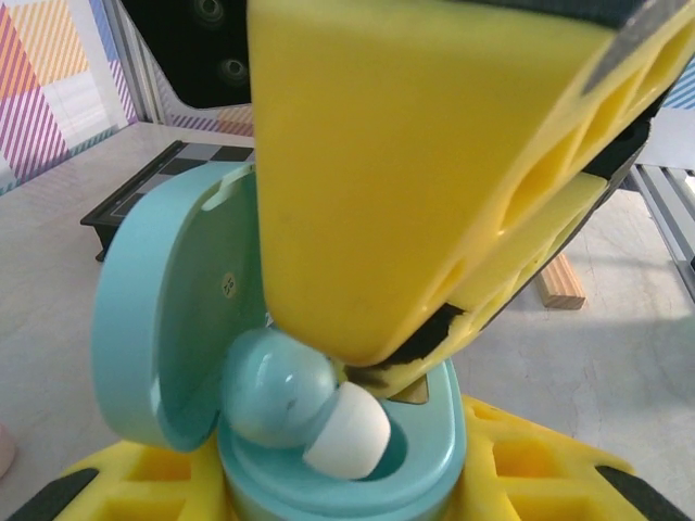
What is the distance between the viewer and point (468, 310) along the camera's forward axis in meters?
0.067

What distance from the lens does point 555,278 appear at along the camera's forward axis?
35.7 cm

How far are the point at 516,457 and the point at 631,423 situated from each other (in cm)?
26.3

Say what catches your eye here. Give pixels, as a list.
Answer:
- open charging case (164, 315)

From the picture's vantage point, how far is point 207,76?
0.122 meters

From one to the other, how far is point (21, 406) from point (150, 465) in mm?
280

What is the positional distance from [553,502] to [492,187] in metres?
0.044

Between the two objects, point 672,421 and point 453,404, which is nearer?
point 453,404

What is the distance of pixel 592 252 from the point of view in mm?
409

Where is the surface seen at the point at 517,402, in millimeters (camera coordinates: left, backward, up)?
(-116, -280, -93)

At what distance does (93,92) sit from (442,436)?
2.406ft

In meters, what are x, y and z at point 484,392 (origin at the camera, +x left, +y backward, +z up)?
(-0.096, -0.285, -0.088)

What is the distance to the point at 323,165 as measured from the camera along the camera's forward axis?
1.64 inches

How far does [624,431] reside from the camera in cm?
26.3

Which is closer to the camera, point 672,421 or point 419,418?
point 419,418

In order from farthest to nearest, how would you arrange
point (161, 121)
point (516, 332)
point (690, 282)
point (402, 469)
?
point (161, 121) → point (690, 282) → point (516, 332) → point (402, 469)

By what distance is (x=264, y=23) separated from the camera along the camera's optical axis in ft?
0.131

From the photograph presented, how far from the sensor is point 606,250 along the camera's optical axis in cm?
41.3
